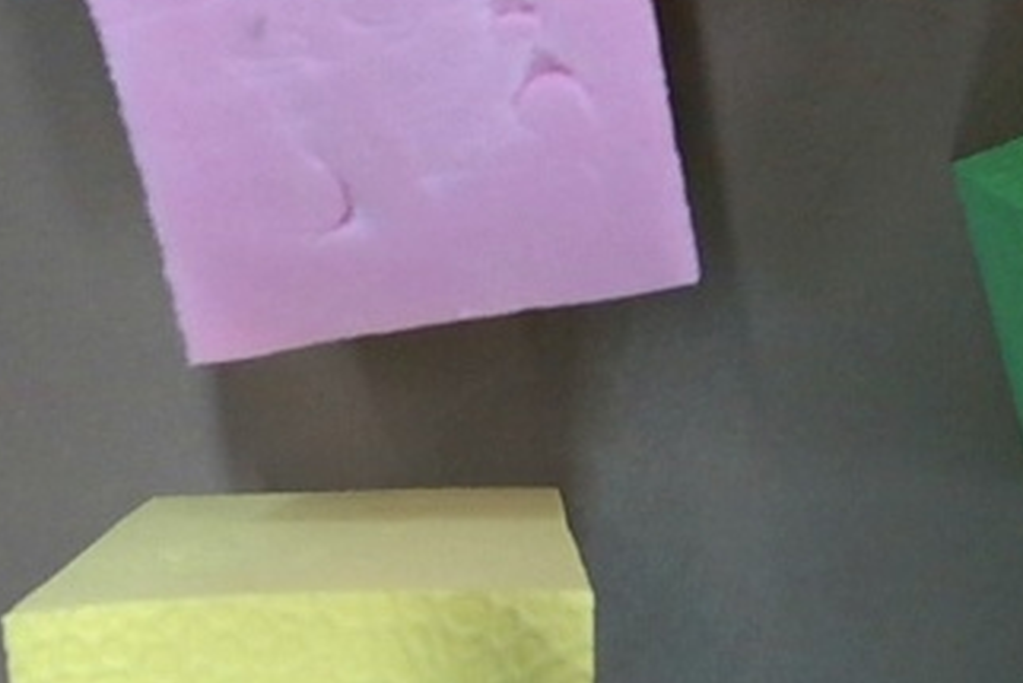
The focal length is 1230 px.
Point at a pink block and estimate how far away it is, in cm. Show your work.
Position in the image: (376, 14)
Endpoints: (125, 115), (648, 10)
Size in pixels = √((648 − 125)² + (115 − 10)²) = 533 px
Actual size ≈ 6.1 cm
Depth = focal length × actual size / size in pixels = 1230 × 6.1 / 533 = 14.1 cm
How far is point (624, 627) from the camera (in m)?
0.229
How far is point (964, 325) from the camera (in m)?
0.203
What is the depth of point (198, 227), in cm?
14.7
